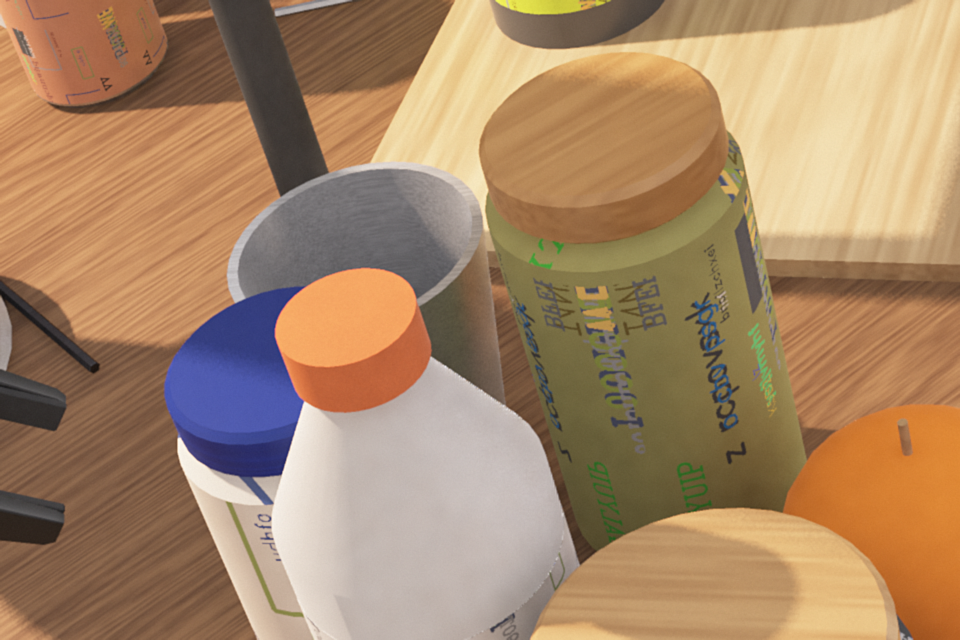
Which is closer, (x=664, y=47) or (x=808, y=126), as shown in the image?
(x=808, y=126)

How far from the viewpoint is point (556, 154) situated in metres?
0.603

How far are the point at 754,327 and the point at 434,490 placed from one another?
13.8 cm

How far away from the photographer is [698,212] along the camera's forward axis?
0.600m

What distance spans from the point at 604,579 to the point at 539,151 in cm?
12.5

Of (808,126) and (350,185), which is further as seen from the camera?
(808,126)

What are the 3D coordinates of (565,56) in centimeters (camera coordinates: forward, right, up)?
(85.8, 2.9, 9.0)

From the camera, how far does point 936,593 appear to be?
0.584 m

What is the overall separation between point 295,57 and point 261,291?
0.225m

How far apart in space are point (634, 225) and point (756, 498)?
0.331 ft

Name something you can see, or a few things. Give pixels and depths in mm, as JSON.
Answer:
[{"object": "jar", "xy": [641, 292], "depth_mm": 602}]

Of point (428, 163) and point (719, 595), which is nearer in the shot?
point (719, 595)

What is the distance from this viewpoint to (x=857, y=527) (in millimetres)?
591

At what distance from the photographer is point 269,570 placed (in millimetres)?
612

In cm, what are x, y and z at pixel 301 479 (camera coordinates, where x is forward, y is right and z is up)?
(53.0, -3.8, -3.4)

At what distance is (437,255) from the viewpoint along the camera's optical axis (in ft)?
2.358

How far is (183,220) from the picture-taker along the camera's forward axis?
850 millimetres

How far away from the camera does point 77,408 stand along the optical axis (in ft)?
2.584
